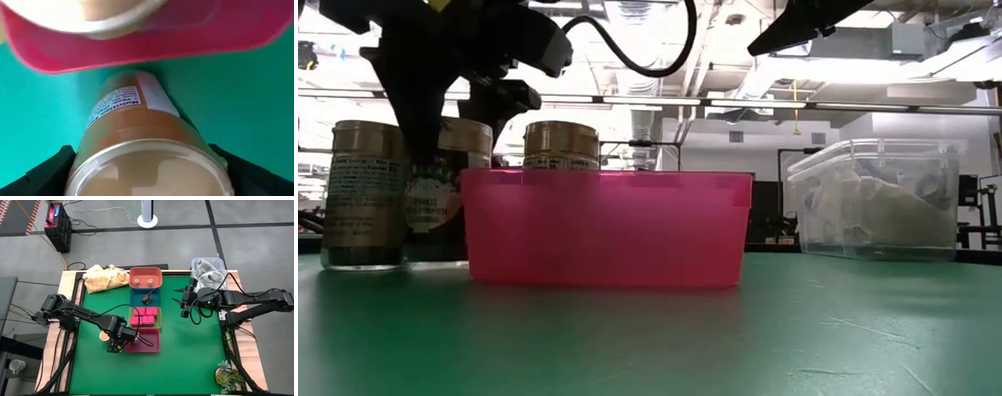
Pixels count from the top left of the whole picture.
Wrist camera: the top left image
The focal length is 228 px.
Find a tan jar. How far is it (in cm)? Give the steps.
Position in the image: (147, 193)
Edge pixels: (76, 156), (219, 156)
Span in pixels = 219 - 76 = 143 px
Real span ~ 5.0 cm
Distance = focal length * real span / span in pixels = 228 * 5.0 / 143 = 8.0 cm
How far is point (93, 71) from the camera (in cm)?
17.6
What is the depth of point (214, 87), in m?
0.180
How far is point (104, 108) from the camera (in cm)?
10.9
